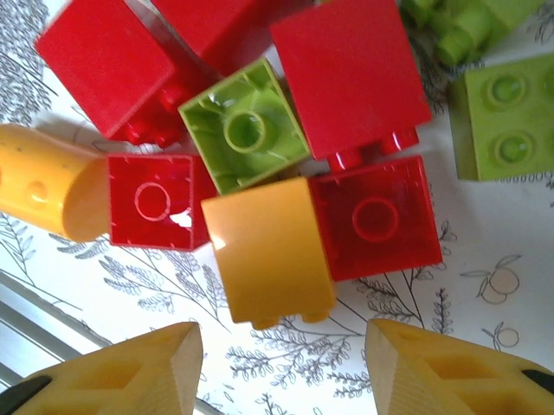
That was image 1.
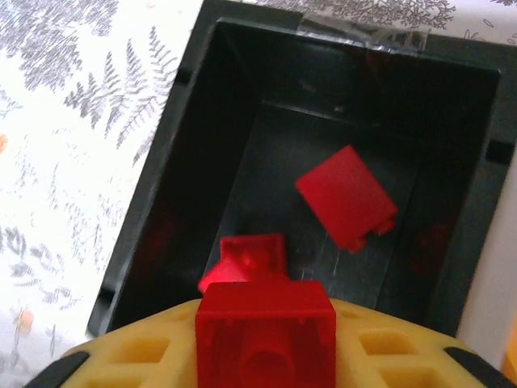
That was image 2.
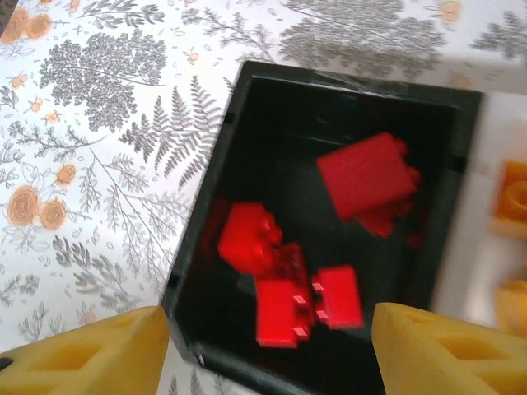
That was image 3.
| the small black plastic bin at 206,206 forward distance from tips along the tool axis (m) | 0.08 |
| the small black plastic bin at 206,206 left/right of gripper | left |
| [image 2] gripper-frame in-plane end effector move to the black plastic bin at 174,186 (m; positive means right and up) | [-0.04, 0.02] |
